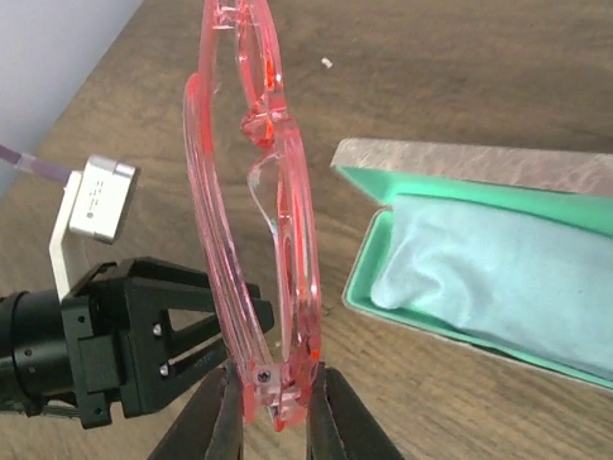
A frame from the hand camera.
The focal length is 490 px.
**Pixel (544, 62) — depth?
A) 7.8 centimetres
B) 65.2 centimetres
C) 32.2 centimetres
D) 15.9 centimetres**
C

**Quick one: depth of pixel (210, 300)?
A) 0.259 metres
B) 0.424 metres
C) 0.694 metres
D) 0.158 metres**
A

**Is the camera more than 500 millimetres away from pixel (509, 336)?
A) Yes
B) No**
B

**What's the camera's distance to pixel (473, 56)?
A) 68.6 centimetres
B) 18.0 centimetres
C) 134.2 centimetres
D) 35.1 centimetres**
D

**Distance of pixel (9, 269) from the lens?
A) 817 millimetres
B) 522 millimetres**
B

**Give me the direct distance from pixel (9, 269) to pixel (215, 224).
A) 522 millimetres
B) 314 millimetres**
A

